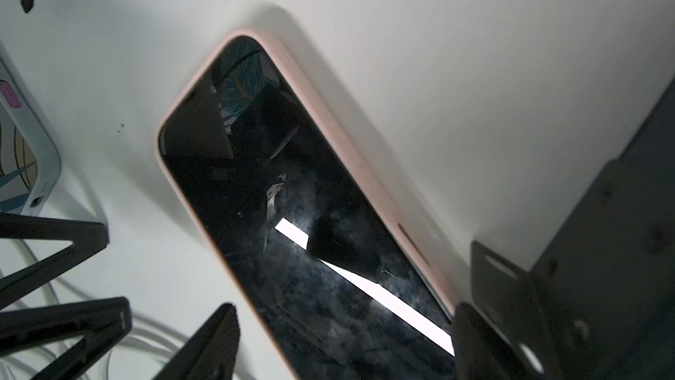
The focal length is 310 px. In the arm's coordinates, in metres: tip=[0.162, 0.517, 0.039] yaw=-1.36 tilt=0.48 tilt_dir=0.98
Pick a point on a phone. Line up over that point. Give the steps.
Phone: pixel (3, 139)
Spot straight below the gripper: (363, 286)
Error right in the image: about -0.227 m
Error up in the image: about 0.039 m
Image right, in the arm's axes = (cos(yaw), sin(yaw)) = (cos(-1.36), sin(-1.36)) = (0.209, -0.978)
Image up, in the arm's axes = (-sin(yaw), cos(yaw)) = (0.978, 0.209)
Move = error right * image right + error up * image up = -0.227 * (0.209, -0.978) + 0.039 * (0.978, 0.209) = (-0.009, 0.230) m
Target = tip + move = (0.162, 0.517) + (-0.009, 0.230) = (0.153, 0.747) m
Distance to move = sqrt((-0.009)^2 + 0.230^2) = 0.230 m
Lined up already (within 0.02 m)? 0.230 >= 0.02, so no
